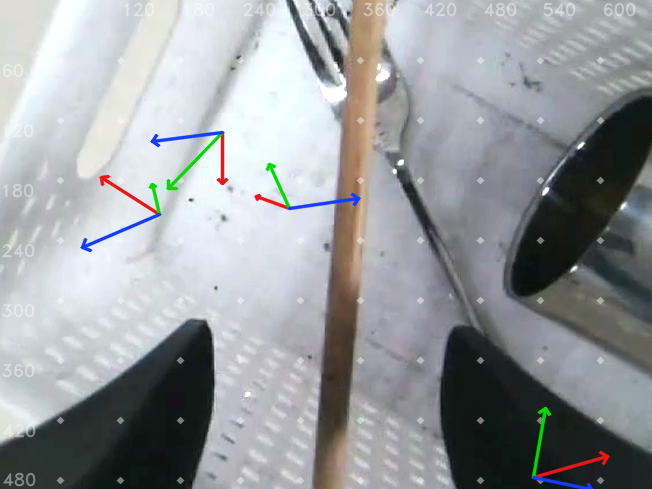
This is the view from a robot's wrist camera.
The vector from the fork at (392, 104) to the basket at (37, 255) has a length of 12 cm.
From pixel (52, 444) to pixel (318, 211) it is 14 cm.
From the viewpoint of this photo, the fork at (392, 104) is 19 cm away.
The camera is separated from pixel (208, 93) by 19 cm.
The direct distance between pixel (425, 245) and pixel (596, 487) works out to 14 cm.
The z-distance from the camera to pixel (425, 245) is 20 cm.
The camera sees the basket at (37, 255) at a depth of 15 cm.
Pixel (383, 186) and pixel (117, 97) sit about 9 cm from each other.
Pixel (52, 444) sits 7 cm from the camera.
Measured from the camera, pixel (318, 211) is 20 cm away.
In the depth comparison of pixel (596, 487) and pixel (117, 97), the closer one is pixel (596, 487).
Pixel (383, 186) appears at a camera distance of 20 cm.
